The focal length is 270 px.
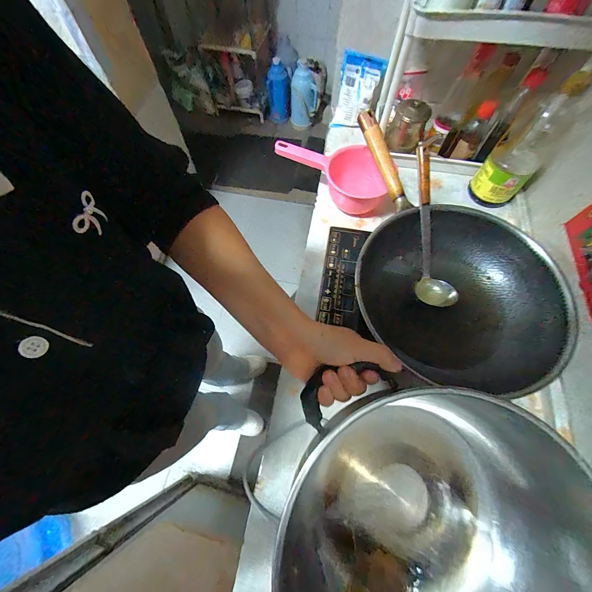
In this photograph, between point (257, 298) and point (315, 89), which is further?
point (315, 89)

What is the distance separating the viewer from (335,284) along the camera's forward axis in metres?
0.52

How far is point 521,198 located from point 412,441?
0.60 meters

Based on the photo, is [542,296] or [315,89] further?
[315,89]

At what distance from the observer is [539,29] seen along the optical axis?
0.43 m

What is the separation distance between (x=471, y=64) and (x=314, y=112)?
3.892 ft

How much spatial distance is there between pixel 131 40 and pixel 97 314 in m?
0.88

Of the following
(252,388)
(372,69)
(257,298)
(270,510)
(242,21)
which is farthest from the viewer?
(242,21)

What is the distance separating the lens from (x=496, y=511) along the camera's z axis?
32.6 centimetres

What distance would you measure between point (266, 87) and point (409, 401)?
6.029ft

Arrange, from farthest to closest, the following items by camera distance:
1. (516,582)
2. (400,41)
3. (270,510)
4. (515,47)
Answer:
(400,41) → (515,47) → (270,510) → (516,582)

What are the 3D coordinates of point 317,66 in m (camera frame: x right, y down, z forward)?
(0.124, -1.321, 1.543)

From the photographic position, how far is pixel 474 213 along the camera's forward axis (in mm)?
471

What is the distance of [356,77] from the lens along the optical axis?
0.68m

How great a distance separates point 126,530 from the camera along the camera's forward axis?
59.8cm

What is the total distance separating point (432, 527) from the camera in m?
0.34

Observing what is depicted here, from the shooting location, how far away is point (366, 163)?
622mm

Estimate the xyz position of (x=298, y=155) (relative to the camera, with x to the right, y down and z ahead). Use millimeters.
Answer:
(6, -309, 589)

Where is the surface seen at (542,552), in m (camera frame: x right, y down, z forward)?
(0.268, 0.279, 0.292)

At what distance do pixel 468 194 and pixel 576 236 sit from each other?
237 millimetres

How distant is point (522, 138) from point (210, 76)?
1.77m

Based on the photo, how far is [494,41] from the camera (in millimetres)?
458

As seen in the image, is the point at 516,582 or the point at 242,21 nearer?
the point at 516,582
